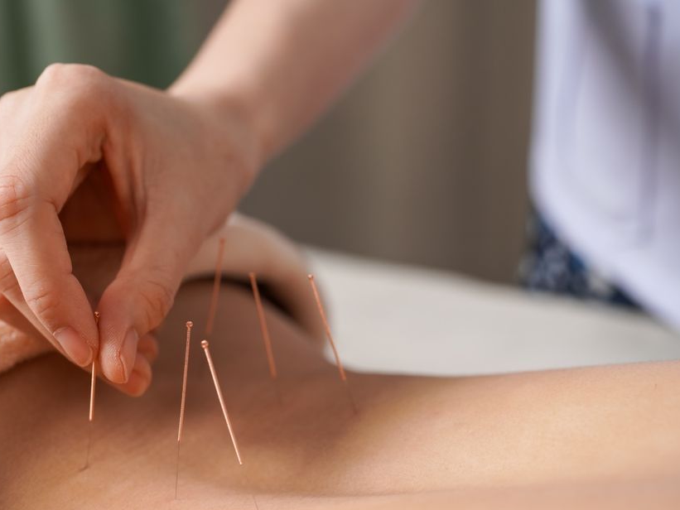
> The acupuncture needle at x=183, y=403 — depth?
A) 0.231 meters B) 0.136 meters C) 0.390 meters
C) 0.390 meters
